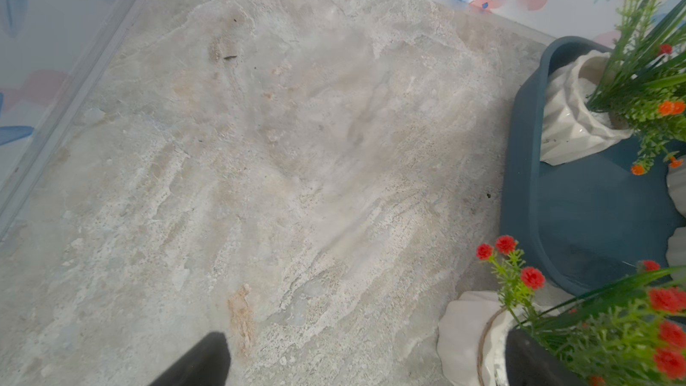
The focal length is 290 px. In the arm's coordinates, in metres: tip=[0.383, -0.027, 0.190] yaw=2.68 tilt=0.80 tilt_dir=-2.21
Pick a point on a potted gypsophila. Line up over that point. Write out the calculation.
Potted gypsophila: pixel (609, 332)
Going straight down, the gripper lands at: (332, 302)
Error right in the picture ≈ 0.119 m
Error up in the picture ≈ -0.004 m
Picture right, in the arm's axes = (cos(yaw), sin(yaw)) = (cos(2.68), sin(2.68)) = (-0.895, 0.445)
Picture up, in the arm's axes = (-sin(yaw), cos(yaw)) = (-0.445, -0.895)
Move = error right × picture right + error up × picture up = 0.119 × (-0.895, 0.445) + (-0.004) × (-0.445, -0.895) = (-0.105, 0.057) m
Target = tip + move = (0.383, -0.027) + (-0.105, 0.057) = (0.278, 0.030) m
Length of the move = √((-0.105)² + 0.057²) = 0.119 m
Lined up to begin with (within 0.02 m)? 0.119 ≥ 0.02, so no
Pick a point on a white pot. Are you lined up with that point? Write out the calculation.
White pot: pixel (578, 133)
Going straight down, the gripper lands at: (332, 302)
Error right in the picture ≈ 0.229 m
Error up in the picture ≈ 0.143 m
Picture right, in the arm's axes = (cos(yaw), sin(yaw)) = (cos(2.68), sin(2.68)) = (-0.895, 0.445)
Picture up, in the arm's axes = (-sin(yaw), cos(yaw)) = (-0.445, -0.895)
Move = error right × picture right + error up × picture up = 0.229 × (-0.895, 0.445) + 0.143 × (-0.445, -0.895) = (-0.269, -0.026) m
Target = tip + move = (0.383, -0.027) + (-0.269, -0.026) = (0.114, -0.053) m
Length of the move = √((-0.269)² + (-0.026)²) = 0.270 m
Lined up (within 0.02 m)? 0.270 ≥ 0.02, so no
